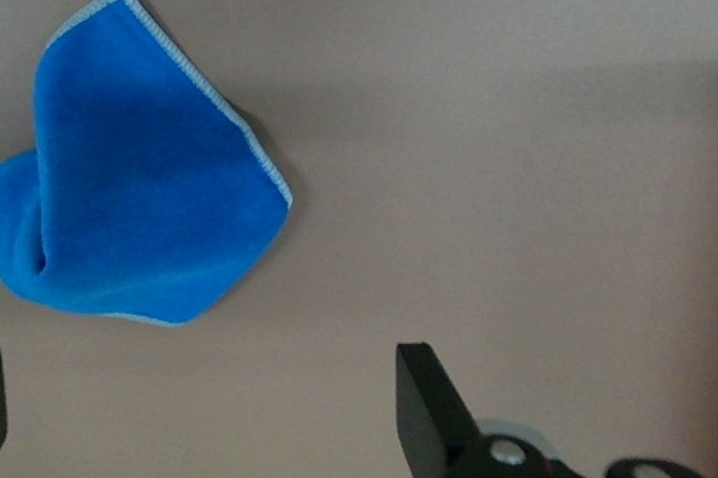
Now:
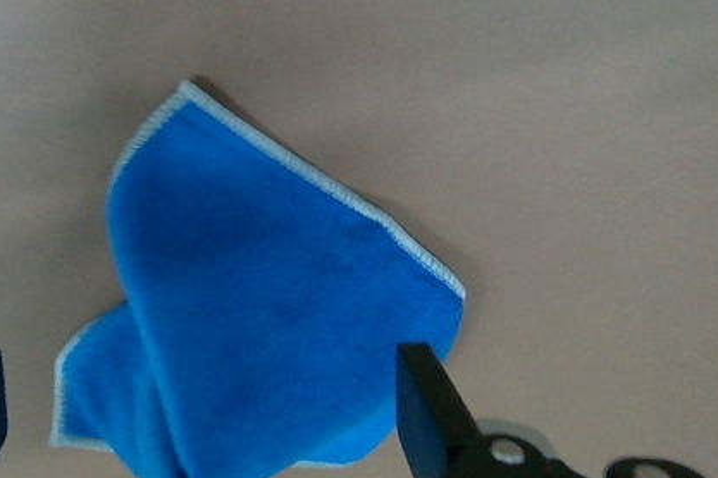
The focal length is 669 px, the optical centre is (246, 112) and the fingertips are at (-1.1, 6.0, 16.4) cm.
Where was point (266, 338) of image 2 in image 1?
[131, 183]
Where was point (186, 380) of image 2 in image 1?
[63, 193]
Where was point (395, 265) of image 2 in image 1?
[242, 162]
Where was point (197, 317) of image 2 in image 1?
[84, 154]
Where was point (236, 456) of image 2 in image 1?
[85, 254]
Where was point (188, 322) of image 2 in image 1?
[76, 156]
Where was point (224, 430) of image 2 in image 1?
[81, 234]
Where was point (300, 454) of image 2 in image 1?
[134, 274]
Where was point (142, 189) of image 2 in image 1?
[67, 58]
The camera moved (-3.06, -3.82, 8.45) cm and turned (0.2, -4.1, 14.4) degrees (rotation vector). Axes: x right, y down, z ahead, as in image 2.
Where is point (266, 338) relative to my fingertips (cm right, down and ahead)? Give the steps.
In image 1: (131, 183)
Lens distortion: small
With the camera's turn undone = (131, 183) rotated by (-0.2, 4.1, -14.4) degrees = (201, 205)
Parallax in y = 205 - 338 = -133 px
Pixels from centre = 205 - 112 = 93 px
Depth = (focal length * move down - pixels from centre * move ahead) / parallax = (669 * (-3.82) - 93 * 8.45) / (-133) = (-2555.58 - 785.85) / (-133) = -3341.43 / (-133) = 25.1 cm
Right of the camera = (x - centre x) * depth / focal length = (266 - 246) * 25.1 / 669 = 0.8 cm
Down from the camera = (y - centre y) * depth / focal length = (338 - 112) * 25.1 / 669 = 8.5 cm
From the fingertips = (right, down, depth) - fingertips = (0.8, 8.5, 25.1) - (-1.1, 6.0, 16.4) = (1.9, 2.5, 8.7) cm
Between the fingers? no
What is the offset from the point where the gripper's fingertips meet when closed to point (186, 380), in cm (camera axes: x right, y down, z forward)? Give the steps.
In image 1: (63, 193)
Lens distortion: small
With the camera's turn undone = (63, 193) rotated by (-0.2, 4.1, -14.4) degrees = (139, 230)
Parallax in y = 230 - 380 = -150 px
Pixels from centre = 230 - 112 = 118 px
Depth = (focal length * move down - pixels from centre * move ahead) / parallax = (669 * (-3.82) - 118 * 8.45) / (-150) = (-2555.58 - 997.1) / (-150) = -3552.68 / (-150) = 23.7 cm
Right of the camera = (x - centre x) * depth / focal length = (186 - 246) * 23.7 / 669 = -2.1 cm
Down from the camera = (y - centre y) * depth / focal length = (380 - 112) * 23.7 / 669 = 9.5 cm
From the fingertips = (right, down, depth) - fingertips = (-2.1, 9.5, 23.7) - (-1.1, 6.0, 16.4) = (-1.0, 3.5, 7.3) cm
Between the fingers? no
